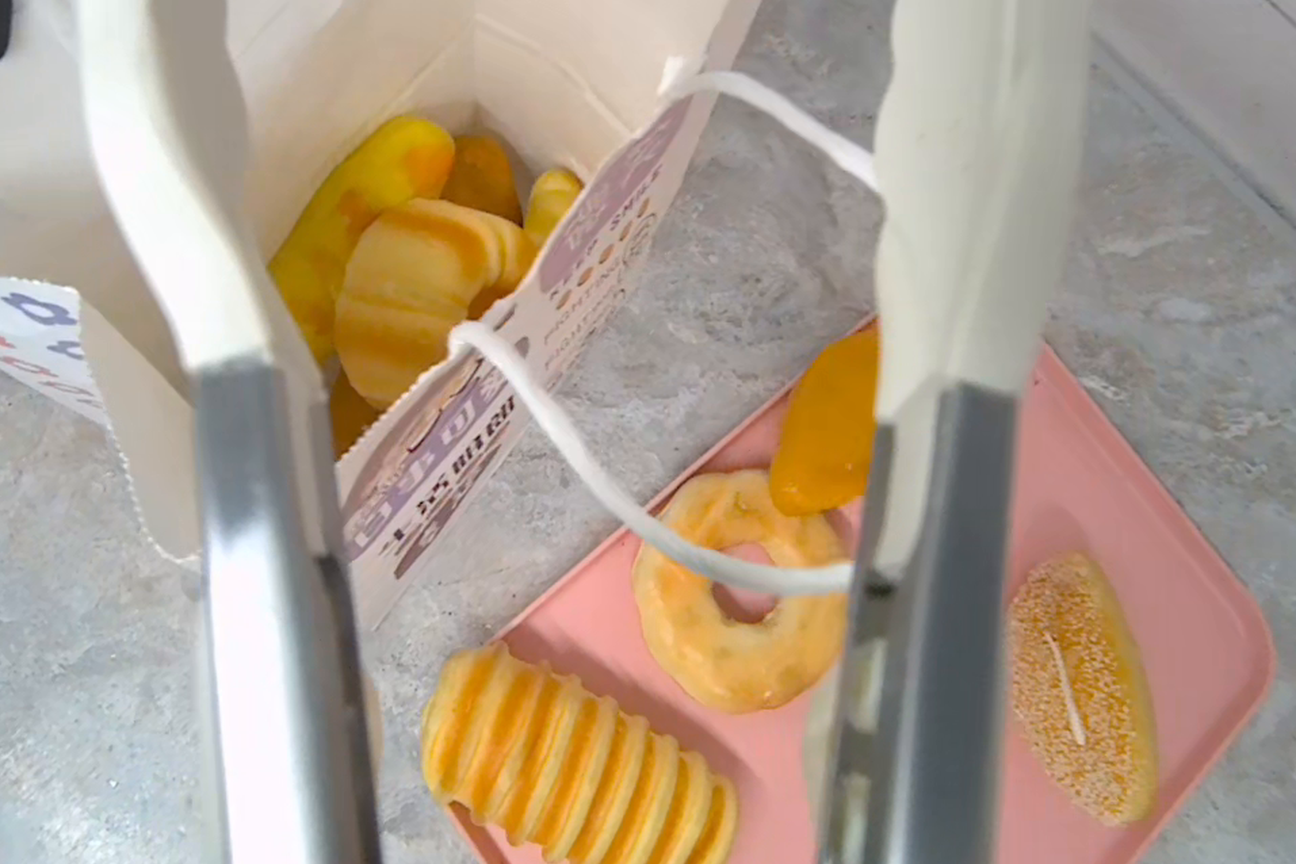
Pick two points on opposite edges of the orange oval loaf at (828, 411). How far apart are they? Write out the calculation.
Physical size ≈ 8.6 cm
Edges: (812, 515), (840, 340)
Apparent size = sqrt((840 - 812)^2 + (515 - 340)^2) = 177 px
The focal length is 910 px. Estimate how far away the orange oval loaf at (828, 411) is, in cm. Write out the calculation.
Depth = focal length * physical size / apparent size = 910 * 8.6 / 177 = 44.2 cm
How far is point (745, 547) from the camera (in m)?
0.45
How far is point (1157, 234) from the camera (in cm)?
54.6
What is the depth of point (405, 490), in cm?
30.2
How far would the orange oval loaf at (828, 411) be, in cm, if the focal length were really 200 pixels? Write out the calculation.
Depth = focal length * physical size / apparent size = 200 * 8.6 / 177 = 9.7 cm
